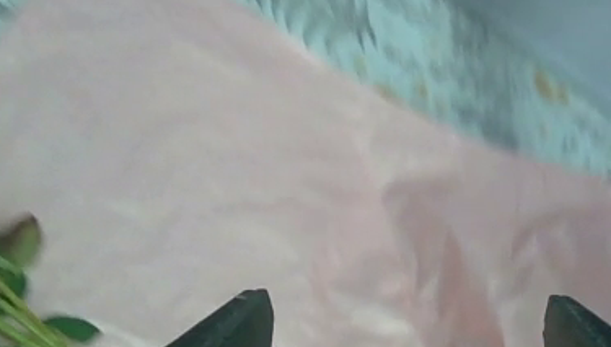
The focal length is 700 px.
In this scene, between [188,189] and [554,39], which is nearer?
[188,189]

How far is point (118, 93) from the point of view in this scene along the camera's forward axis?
0.452 metres

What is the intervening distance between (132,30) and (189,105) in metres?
0.058

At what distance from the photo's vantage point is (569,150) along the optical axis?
0.785 meters

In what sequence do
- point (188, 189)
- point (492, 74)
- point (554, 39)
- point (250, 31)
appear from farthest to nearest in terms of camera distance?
point (554, 39) > point (492, 74) > point (250, 31) > point (188, 189)

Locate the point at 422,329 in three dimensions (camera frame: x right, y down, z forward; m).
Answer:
(0.089, 0.118, 0.516)

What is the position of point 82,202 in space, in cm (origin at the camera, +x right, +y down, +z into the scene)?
(-12.0, 1.7, 41.0)

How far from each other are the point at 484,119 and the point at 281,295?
1.103 feet

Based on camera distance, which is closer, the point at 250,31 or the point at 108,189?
the point at 108,189

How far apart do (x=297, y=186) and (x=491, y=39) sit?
37.2 centimetres

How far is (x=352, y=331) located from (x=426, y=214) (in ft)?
0.402

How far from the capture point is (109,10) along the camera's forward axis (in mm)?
475

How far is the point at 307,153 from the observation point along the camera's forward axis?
20.70 inches

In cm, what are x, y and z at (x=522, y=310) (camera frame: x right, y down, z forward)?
(15.7, 9.9, 48.5)

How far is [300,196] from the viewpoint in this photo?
19.94 inches

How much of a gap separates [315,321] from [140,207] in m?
0.133

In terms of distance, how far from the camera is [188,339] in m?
0.119

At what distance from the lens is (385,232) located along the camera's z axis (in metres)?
0.545

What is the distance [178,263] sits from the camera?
0.429 metres

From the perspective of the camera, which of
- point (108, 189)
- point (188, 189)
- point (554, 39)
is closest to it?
point (108, 189)

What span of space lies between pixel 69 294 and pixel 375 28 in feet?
1.228

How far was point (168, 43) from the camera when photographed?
0.492 meters
